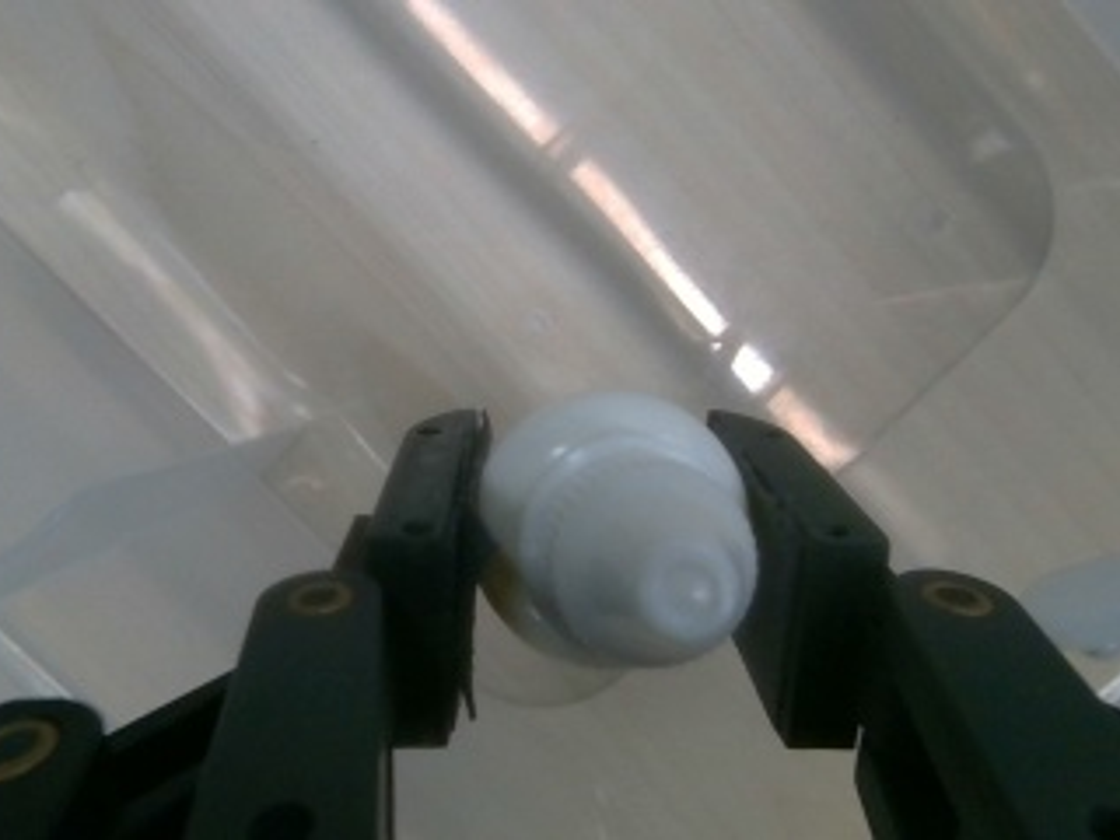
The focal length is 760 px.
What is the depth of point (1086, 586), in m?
0.184
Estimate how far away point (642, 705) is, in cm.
18.4
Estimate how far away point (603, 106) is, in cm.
16.9
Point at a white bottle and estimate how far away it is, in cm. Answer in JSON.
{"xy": [621, 579], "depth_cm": 7.0}
